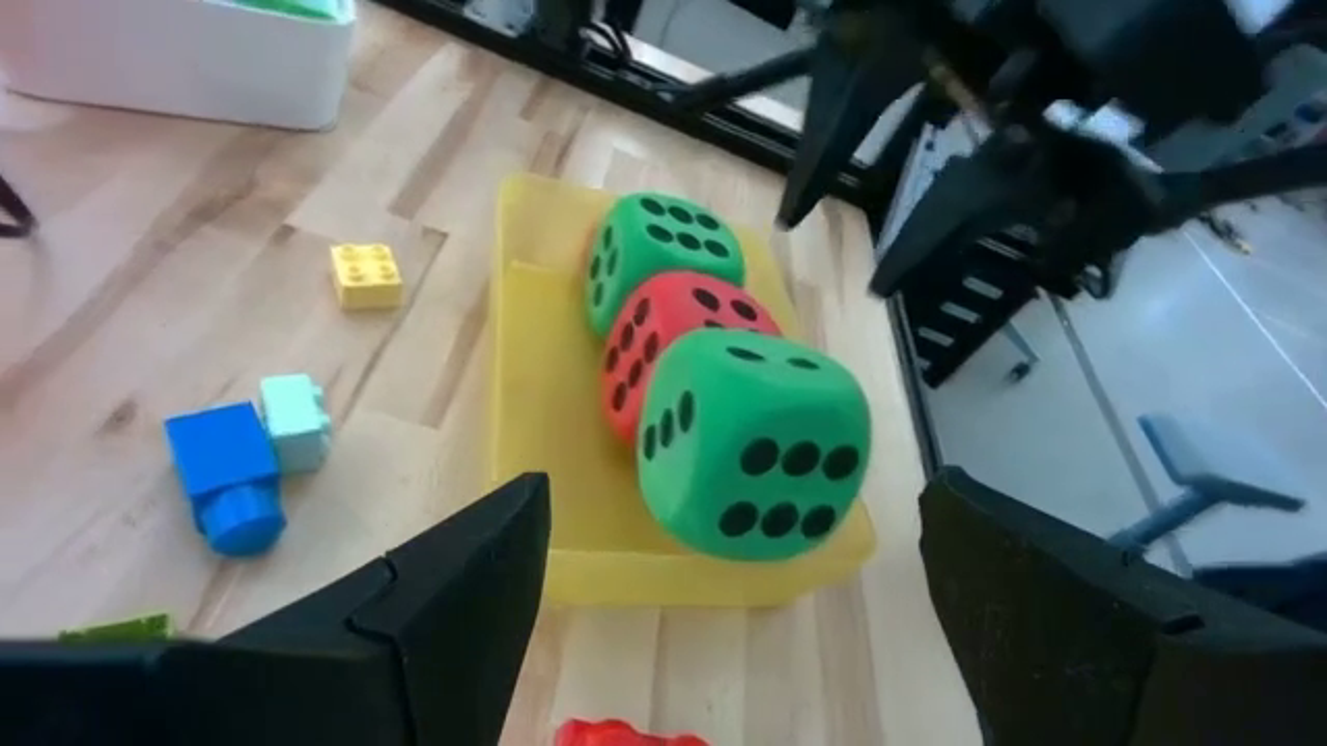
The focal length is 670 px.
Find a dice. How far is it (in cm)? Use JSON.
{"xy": [753, 438], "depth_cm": 25.8}
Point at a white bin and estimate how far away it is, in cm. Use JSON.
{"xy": [191, 59], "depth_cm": 40.0}
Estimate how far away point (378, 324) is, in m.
0.38
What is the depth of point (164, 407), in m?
0.30
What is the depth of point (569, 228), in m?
0.45
